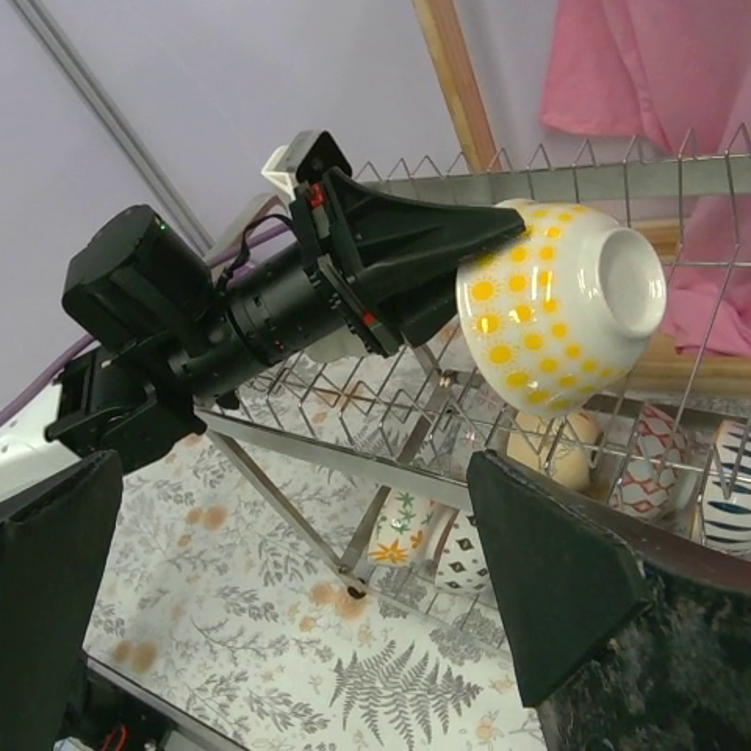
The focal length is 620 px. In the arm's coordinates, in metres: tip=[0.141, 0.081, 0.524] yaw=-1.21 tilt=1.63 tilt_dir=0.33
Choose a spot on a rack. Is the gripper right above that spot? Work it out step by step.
Rack: pixel (307, 448)
Spot straight below the gripper: below the picture
Gap right in the picture: about -0.080 m
Gap up in the picture: about 0.144 m
Picture right, in the arm's axes = (cos(yaw), sin(yaw)) = (cos(-1.21), sin(-1.21)) = (0.353, -0.936)
Picture up, in the arm's axes = (-sin(yaw), cos(yaw)) = (0.936, 0.353)
Move = gap right * picture right + gap up * picture up = -0.080 * (0.353, -0.936) + 0.144 * (0.936, 0.353) = (0.107, 0.126) m
Goal = tip + move = (0.141, 0.081) + (0.107, 0.126) = (0.248, 0.207) m
Distance to move = sqrt(0.107^2 + 0.126^2) = 0.165 m
Lined up (within 0.02 m)? 0.165 >= 0.02, so no
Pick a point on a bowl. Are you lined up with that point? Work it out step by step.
Bowl: pixel (557, 298)
Spot straight below the gripper: below the picture
Gap right in the picture: about 0.080 m
Gap up in the picture: about 0.135 m
Picture right, in the arm's axes = (cos(yaw), sin(yaw)) = (cos(-1.21), sin(-1.21)) = (0.353, -0.936)
Picture up, in the arm's axes = (-sin(yaw), cos(yaw)) = (0.936, 0.353)
Move = gap right * picture right + gap up * picture up = 0.080 * (0.353, -0.936) + 0.135 * (0.936, 0.353) = (0.155, -0.027) m
Goal = tip + move = (0.141, 0.081) + (0.155, -0.027) = (0.296, 0.054) m
Distance to move = sqrt(0.155^2 + (-0.027)^2) = 0.157 m
Lined up (within 0.02 m)? 0.157 >= 0.02, so no
